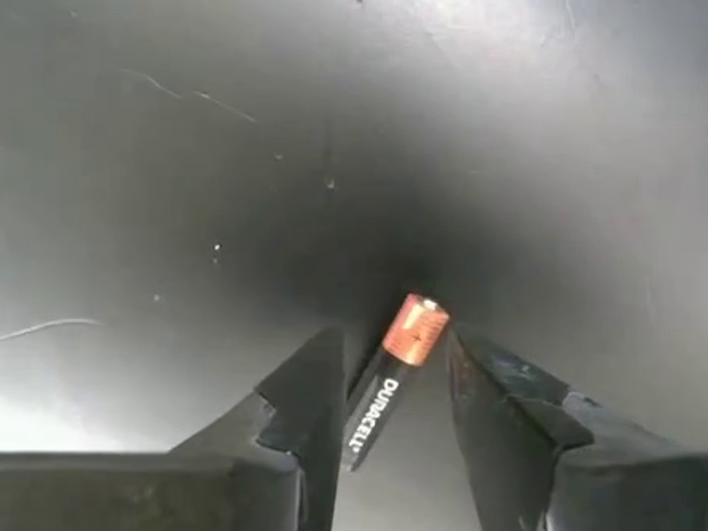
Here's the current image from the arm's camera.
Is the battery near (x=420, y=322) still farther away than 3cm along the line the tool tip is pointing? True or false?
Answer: False
